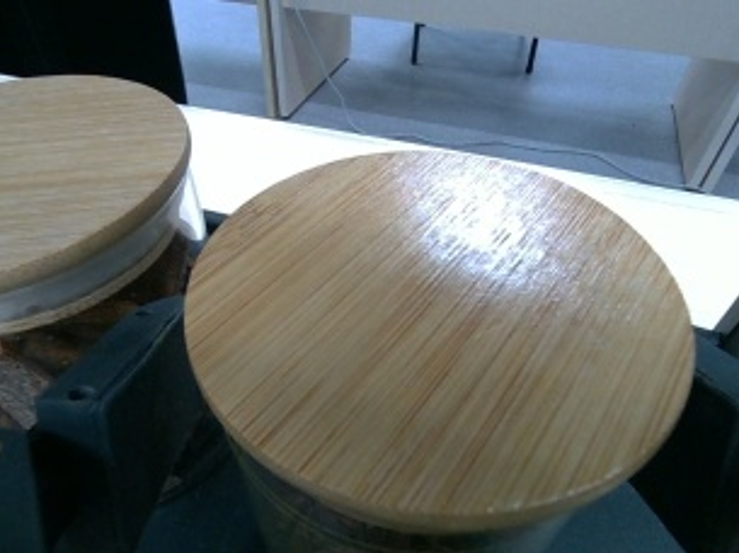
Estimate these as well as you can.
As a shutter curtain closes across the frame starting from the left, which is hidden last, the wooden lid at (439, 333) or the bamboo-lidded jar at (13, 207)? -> The wooden lid.
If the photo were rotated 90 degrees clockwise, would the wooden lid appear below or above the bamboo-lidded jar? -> Below.
